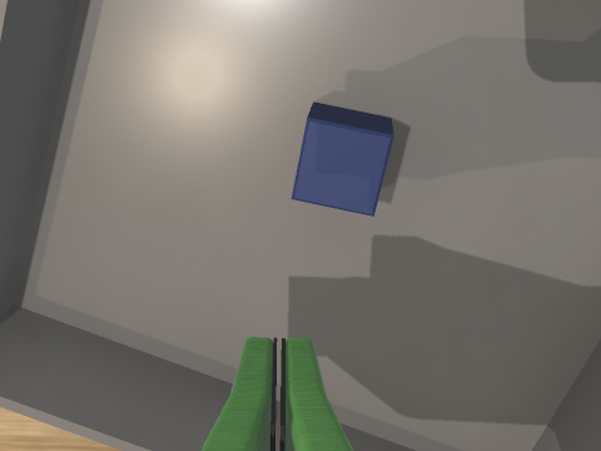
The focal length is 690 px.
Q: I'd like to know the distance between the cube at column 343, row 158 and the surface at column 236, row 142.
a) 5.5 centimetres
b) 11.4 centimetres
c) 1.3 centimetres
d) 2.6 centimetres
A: a) 5.5 centimetres
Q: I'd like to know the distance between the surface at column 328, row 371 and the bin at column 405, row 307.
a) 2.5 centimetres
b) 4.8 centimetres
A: b) 4.8 centimetres
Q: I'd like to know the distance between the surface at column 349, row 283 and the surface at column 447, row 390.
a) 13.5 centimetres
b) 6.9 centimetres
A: b) 6.9 centimetres
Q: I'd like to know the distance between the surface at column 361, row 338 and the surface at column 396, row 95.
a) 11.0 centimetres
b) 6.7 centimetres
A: a) 11.0 centimetres
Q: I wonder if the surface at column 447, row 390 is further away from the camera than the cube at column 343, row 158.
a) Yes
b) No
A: a) Yes
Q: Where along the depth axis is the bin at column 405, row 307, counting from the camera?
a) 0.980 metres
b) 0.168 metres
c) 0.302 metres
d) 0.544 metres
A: c) 0.302 metres
